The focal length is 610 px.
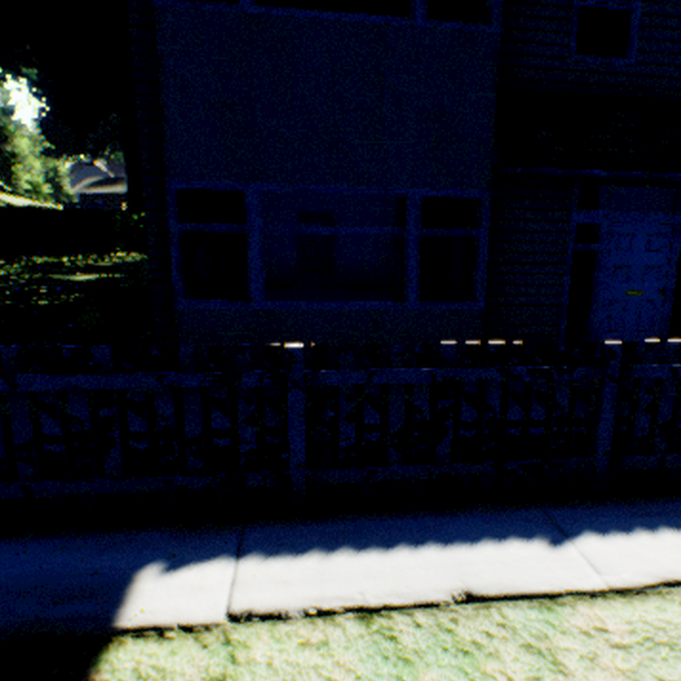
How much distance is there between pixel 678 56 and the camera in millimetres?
8984

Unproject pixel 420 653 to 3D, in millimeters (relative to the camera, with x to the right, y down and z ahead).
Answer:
(416, 1595, 2990)

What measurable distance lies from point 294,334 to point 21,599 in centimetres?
514

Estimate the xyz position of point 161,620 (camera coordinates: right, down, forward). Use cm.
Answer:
(-95, 153, 335)

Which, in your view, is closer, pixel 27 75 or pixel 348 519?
pixel 348 519

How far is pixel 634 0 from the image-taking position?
878 centimetres

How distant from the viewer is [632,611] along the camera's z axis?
3.23 metres

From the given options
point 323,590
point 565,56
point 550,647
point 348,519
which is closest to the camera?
point 550,647

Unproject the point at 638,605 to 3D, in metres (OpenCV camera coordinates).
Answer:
(1.72, 1.54, 3.27)

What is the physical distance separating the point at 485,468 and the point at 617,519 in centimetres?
107

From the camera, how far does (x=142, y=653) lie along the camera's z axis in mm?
3099

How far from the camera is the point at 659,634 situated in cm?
303

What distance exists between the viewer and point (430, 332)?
8.46m

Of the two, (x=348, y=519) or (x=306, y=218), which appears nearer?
(x=348, y=519)

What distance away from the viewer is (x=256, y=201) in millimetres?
7982

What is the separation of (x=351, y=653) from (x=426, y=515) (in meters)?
1.54

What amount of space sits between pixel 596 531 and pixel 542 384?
1.21 metres

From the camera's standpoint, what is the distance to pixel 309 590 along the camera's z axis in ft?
11.7

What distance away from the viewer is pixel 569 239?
371 inches

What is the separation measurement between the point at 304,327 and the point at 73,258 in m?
21.1

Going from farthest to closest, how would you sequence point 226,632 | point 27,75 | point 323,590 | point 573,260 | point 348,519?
point 27,75, point 573,260, point 348,519, point 323,590, point 226,632

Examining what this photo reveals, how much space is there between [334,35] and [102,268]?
1740cm

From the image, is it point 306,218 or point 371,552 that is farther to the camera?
point 306,218
